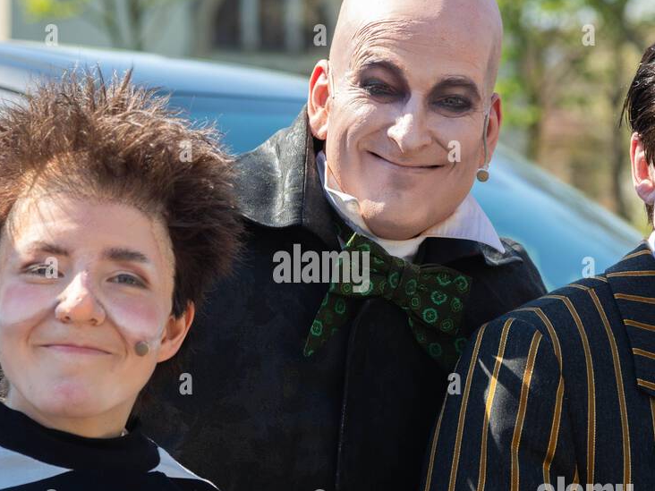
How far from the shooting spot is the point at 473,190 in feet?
12.2

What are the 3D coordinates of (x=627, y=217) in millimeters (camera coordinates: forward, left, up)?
(17744, -3941, 362)

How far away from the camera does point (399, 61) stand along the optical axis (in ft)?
8.52

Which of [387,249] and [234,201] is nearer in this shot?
[234,201]

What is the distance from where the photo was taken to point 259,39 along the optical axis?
87.4ft

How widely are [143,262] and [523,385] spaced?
73cm

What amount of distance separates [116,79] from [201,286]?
0.37 m

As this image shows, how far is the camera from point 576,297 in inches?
98.4

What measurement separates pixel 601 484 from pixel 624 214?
616 inches

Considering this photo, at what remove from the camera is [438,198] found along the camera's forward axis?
8.61 ft

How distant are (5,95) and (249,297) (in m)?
0.80

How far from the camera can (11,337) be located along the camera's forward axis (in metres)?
1.93

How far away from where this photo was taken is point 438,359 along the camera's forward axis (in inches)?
104

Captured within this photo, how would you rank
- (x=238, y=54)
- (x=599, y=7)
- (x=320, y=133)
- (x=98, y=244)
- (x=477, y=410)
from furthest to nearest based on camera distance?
(x=238, y=54), (x=599, y=7), (x=320, y=133), (x=477, y=410), (x=98, y=244)

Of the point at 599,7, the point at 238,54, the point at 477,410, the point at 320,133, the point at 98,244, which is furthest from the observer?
the point at 238,54

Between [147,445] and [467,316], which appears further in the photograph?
[467,316]

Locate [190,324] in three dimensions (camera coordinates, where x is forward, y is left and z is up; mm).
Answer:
(2212, 226, -130)

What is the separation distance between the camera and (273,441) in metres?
2.56

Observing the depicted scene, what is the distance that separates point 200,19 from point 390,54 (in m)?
23.9

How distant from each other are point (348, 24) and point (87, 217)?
924 mm

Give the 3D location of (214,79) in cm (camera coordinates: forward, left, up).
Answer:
(362, 30, 44)

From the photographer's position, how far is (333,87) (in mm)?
2730
